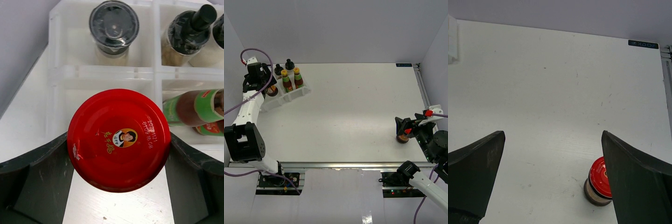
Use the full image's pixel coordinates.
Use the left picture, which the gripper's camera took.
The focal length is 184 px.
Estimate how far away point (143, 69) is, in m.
0.282
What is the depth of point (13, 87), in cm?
33.5
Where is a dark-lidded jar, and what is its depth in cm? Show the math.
Location: (114, 25)
Edge pixels: (91, 33), (137, 33)
Apparent size = 137 - 91 = 46 px
Real size ≈ 5.8 cm
Distance = focal length · real size / apparent size = 184 · 5.8 / 46 = 23.2 cm
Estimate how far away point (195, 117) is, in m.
0.233
